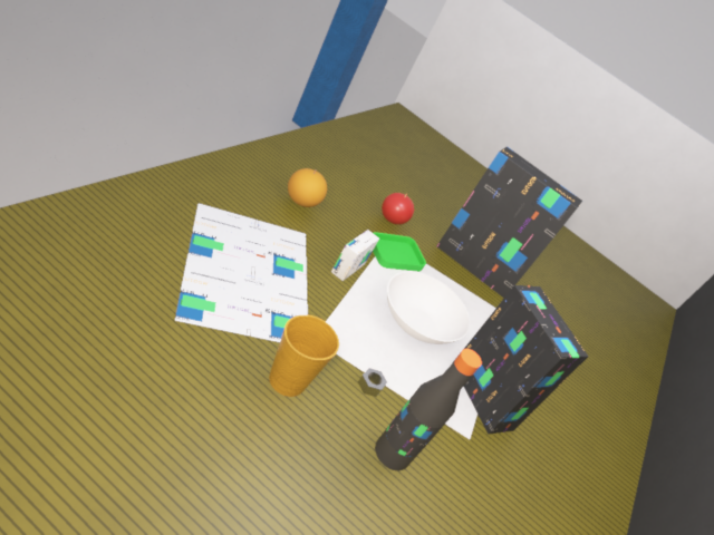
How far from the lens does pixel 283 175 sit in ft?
4.317

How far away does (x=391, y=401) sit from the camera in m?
0.961

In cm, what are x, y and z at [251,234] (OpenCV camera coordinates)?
(-19.6, -6.2, 112.3)

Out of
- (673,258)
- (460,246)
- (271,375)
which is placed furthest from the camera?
(673,258)

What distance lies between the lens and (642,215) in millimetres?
1632

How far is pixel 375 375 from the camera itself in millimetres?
967

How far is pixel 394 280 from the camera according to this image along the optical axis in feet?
3.693

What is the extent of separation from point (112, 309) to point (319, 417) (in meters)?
0.337

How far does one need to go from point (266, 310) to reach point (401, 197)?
1.539 feet

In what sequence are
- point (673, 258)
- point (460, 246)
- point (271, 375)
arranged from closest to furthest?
point (271, 375) → point (460, 246) → point (673, 258)

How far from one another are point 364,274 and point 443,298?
165mm

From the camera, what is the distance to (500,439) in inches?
39.32

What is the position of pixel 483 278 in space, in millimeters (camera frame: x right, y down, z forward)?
(289, 24, 1333)

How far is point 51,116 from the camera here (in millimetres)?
2399

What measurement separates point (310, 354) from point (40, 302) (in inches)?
14.76

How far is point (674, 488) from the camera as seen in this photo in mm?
922

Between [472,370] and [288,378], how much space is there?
0.269m

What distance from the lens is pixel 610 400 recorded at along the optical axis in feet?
3.975

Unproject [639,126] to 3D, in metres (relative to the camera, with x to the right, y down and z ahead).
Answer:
(0.767, -0.383, 1.555)

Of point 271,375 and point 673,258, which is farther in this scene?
point 673,258

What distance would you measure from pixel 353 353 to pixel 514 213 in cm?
48.9
